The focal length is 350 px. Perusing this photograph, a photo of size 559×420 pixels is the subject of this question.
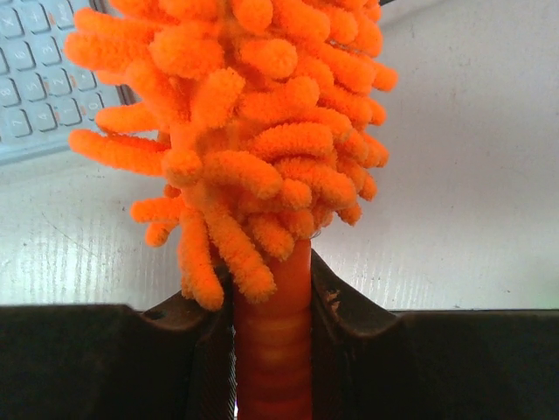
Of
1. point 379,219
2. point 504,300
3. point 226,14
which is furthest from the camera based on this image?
point 504,300

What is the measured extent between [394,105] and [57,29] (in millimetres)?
169

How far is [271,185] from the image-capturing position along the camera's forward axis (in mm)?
80

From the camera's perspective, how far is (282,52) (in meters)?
0.08

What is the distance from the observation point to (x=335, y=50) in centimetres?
8.8

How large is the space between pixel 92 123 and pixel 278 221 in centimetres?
11.4

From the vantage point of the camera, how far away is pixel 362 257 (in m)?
0.21

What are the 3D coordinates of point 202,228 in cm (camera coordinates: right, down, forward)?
(-2.0, 0.4, 9.0)

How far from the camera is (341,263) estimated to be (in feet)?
0.67

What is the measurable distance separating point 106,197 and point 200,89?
11.9 centimetres

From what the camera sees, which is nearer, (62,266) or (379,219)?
(62,266)

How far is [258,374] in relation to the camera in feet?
0.32

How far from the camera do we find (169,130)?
0.288 feet

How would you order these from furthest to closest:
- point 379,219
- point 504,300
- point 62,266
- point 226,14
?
point 504,300, point 379,219, point 62,266, point 226,14

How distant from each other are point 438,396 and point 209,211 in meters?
0.07

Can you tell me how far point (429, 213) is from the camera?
0.21 metres

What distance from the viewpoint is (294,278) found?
0.10 metres

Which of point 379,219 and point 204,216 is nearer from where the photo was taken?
point 204,216

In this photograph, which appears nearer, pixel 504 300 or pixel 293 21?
pixel 293 21

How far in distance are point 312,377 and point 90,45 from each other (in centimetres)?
10.1

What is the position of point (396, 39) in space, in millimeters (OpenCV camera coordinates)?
(65, -97, 191)

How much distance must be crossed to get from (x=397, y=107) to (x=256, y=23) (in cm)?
14.3

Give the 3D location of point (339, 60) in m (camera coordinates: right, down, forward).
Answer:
(0.015, -0.039, 0.088)
